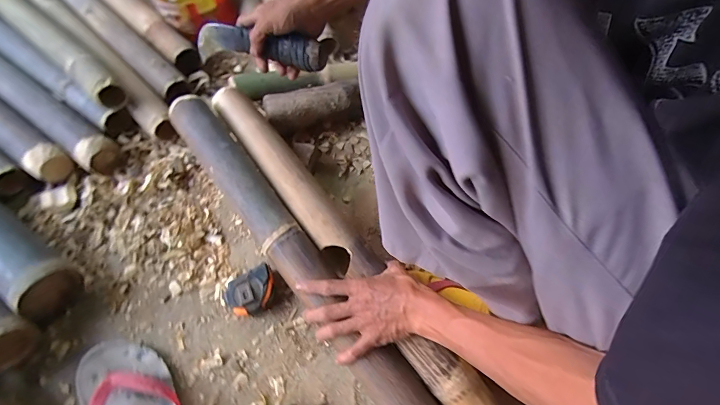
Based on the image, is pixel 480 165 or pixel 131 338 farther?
pixel 131 338

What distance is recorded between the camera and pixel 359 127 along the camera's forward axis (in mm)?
669

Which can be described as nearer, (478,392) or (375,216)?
(478,392)

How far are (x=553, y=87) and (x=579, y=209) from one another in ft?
0.202

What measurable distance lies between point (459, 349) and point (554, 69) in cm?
27.8

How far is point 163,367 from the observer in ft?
1.607

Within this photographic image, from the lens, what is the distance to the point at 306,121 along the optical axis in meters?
0.619

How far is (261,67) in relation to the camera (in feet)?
1.759

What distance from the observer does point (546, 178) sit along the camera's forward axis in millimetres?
181

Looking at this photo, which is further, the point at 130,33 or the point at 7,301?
the point at 130,33

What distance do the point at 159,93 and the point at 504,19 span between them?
0.616 meters

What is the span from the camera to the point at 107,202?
584mm

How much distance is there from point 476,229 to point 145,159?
59.0 centimetres

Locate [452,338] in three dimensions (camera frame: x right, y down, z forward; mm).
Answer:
(89, 132, 367)

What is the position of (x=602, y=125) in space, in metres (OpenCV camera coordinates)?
(0.111, -0.035, 0.174)

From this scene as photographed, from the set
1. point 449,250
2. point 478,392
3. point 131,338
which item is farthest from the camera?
point 131,338

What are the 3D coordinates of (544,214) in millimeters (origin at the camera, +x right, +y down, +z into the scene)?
(93, 6, 191)

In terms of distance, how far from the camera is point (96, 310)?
0.535 metres

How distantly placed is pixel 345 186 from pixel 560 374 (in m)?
0.423

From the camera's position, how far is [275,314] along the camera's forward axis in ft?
1.758

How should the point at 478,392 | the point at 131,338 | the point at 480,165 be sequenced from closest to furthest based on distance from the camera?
the point at 480,165
the point at 478,392
the point at 131,338

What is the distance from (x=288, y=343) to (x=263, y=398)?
0.072 meters

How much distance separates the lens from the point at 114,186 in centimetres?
59.4
